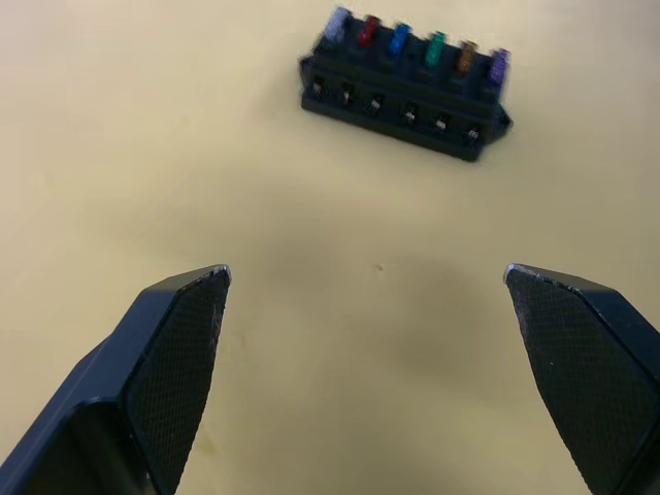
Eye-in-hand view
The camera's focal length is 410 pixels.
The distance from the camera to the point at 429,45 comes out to 0.187 m.
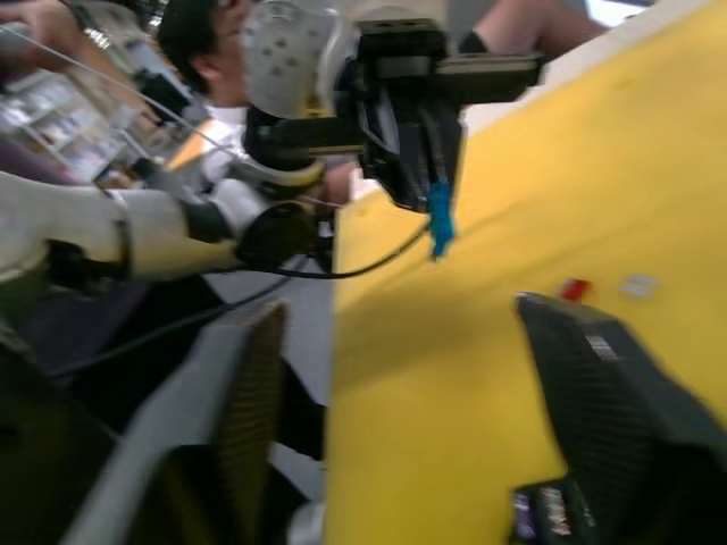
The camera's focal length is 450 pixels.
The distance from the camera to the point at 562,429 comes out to 0.083 m.
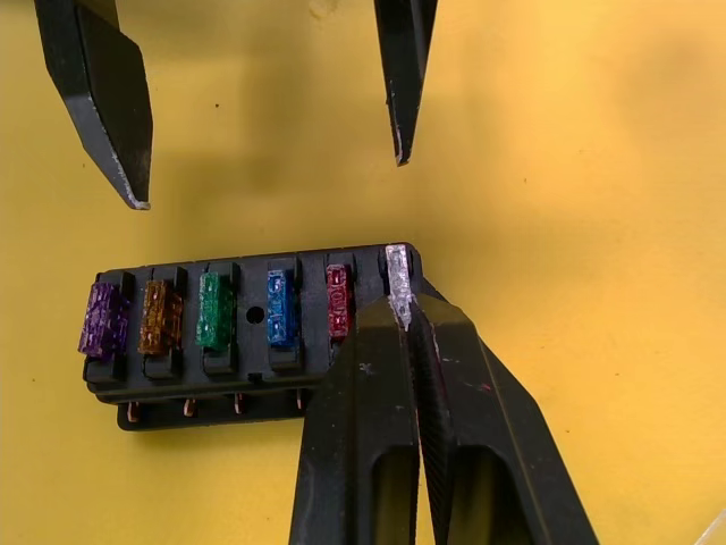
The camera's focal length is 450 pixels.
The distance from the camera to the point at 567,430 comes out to 0.134 m.
